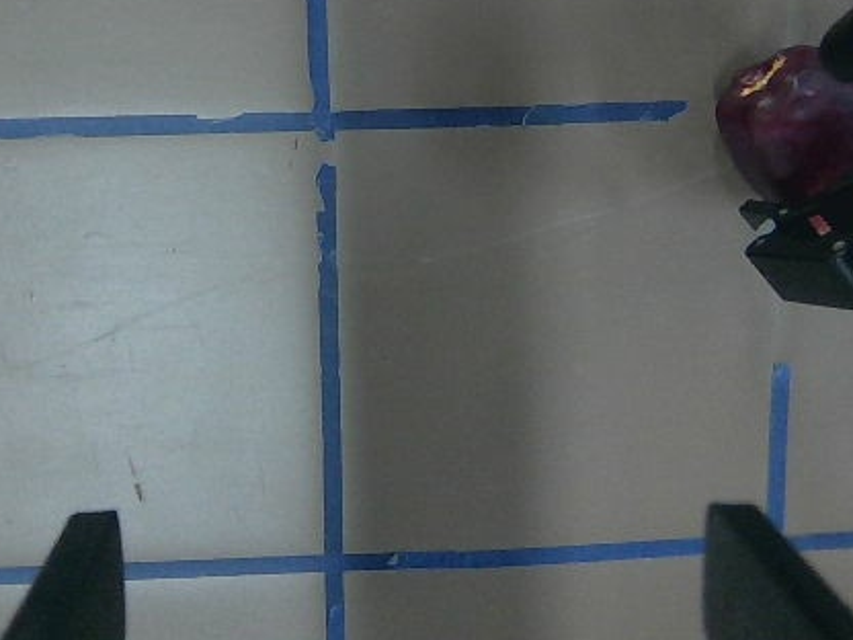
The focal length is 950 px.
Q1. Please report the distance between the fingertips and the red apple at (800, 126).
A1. 340 mm in a straight line.

